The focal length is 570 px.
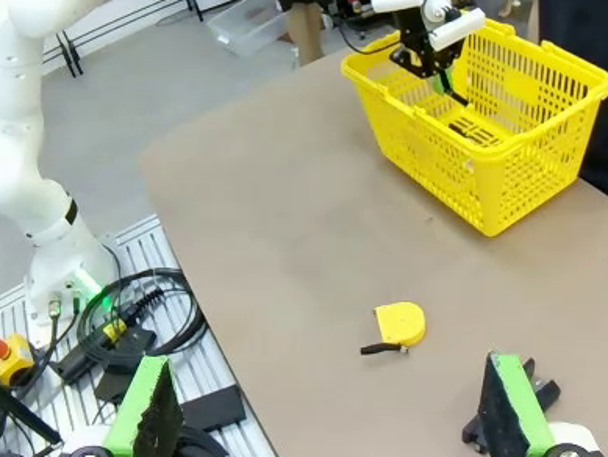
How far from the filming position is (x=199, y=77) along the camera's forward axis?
347.0 centimetres

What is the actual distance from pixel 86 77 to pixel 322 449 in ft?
13.609

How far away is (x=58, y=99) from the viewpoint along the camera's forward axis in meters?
3.996

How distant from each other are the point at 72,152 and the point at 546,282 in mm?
3132

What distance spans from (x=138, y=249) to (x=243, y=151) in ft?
0.977

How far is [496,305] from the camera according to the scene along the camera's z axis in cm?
70.8

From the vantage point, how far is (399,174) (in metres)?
0.951

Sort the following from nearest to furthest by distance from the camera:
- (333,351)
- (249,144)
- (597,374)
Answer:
(597,374) < (333,351) < (249,144)

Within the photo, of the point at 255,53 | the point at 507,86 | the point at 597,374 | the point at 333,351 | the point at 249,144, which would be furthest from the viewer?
the point at 255,53

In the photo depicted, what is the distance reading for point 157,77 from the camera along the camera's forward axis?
3.669 metres

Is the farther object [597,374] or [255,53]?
[255,53]

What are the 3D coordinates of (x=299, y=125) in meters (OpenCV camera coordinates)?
(-0.010, -0.210, 1.159)

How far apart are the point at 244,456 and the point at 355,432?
0.177m

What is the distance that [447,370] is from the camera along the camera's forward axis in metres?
0.671

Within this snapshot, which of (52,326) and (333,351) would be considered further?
(52,326)

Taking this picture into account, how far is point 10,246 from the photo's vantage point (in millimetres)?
2562

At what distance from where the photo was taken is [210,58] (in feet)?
11.979

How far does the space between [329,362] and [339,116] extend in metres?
0.561

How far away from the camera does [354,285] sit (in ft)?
2.681

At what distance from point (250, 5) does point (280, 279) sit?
3.649 metres

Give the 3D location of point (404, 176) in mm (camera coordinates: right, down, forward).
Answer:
(168, -87, 945)

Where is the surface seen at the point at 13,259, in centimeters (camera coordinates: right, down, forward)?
(-138.6, 15.8, 248.5)

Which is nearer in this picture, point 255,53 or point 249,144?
point 249,144
